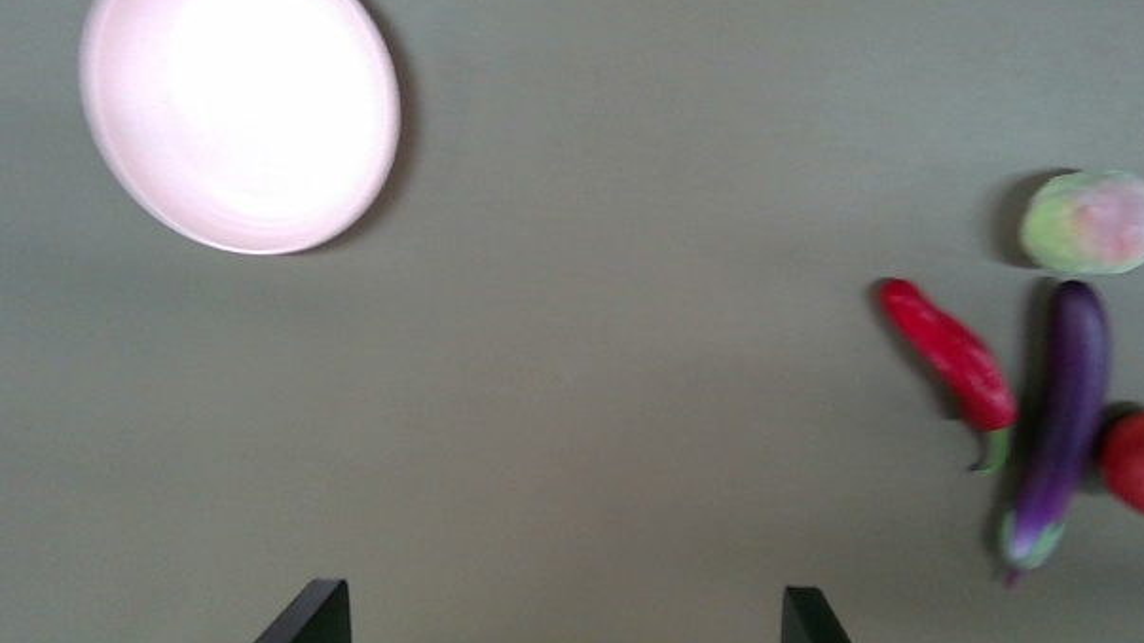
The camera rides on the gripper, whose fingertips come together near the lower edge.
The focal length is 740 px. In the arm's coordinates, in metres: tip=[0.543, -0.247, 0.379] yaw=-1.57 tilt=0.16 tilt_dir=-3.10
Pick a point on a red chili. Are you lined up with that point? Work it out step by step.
Red chili: at (959, 355)
Spot straight below the gripper: (595, 306)
Gap right in the picture ≈ 0.252 m
Gap up in the picture ≈ -0.033 m
Picture right, in the arm's axes = (cos(yaw), sin(yaw)) = (cos(-1.57), sin(-1.57)) = (0.001, -1.000)
Picture up, in the arm's axes = (-sin(yaw), cos(yaw)) = (1.000, 0.001)
Move = gap right * picture right + gap up * picture up = 0.252 * (0.001, -1.000) + (-0.033) * (1.000, 0.001) = (-0.033, -0.252) m
Goal = tip + move = (0.543, -0.247) + (-0.033, -0.252) = (0.510, -0.499) m
Length of the move = sqrt((-0.033)^2 + (-0.252)^2) = 0.254 m
Lined up (within 0.02 m)? 0.254 >= 0.02, so no
